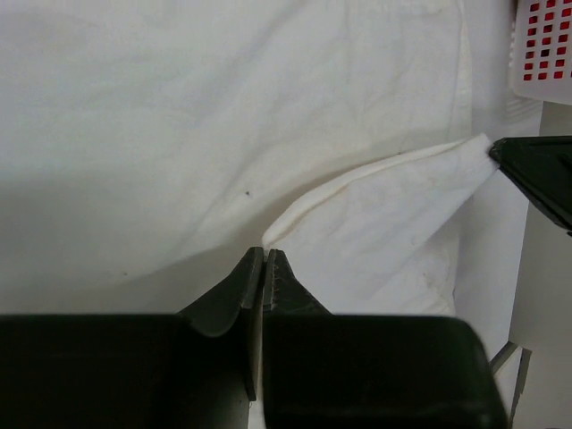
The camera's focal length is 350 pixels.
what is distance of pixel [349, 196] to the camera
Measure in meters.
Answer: 0.198m
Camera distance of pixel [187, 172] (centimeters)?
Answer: 15.6cm
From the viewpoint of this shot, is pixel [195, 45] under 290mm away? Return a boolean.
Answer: true
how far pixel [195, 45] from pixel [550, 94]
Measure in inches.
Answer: 14.1in
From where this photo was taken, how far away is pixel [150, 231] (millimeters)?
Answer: 150mm
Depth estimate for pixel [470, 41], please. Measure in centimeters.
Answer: 30.3cm
